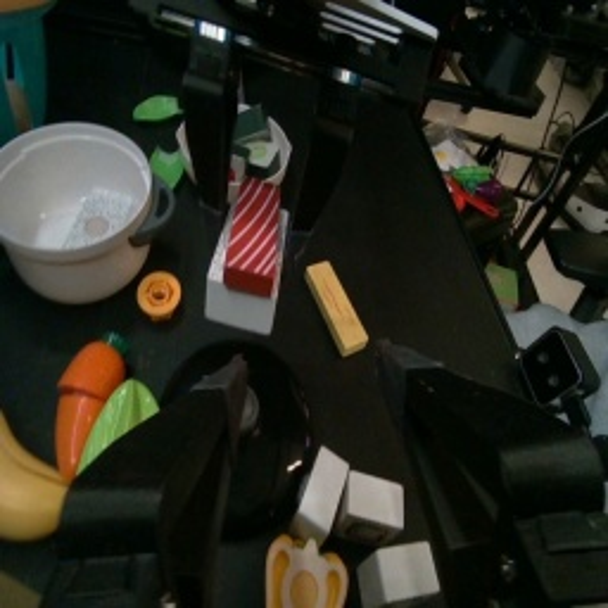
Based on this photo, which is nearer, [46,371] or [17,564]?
[17,564]

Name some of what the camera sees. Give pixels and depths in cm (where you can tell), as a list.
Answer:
- sushi [248,245]
- white bowl [77,210]: 32.6 cm

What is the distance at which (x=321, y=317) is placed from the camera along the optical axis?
1.169 ft

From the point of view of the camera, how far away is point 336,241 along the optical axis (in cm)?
41.0

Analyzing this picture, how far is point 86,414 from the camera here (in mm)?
230

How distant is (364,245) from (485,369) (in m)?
0.157

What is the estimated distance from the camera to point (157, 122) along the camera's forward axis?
0.458 metres

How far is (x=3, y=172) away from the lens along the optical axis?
295 mm

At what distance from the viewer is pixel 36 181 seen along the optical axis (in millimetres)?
314

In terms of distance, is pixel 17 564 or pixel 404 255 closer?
pixel 17 564

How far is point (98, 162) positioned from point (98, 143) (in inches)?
0.49

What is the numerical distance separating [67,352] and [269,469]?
0.560 feet

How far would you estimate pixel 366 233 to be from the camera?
0.428 meters

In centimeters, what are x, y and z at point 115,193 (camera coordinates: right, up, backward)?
(-17.2, 7.7, -33.5)

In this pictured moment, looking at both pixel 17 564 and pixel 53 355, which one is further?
pixel 53 355

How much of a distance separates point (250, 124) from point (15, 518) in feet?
1.183

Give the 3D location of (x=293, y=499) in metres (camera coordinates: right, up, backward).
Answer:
(-0.008, -0.102, -0.262)

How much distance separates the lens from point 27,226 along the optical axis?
1.006 ft
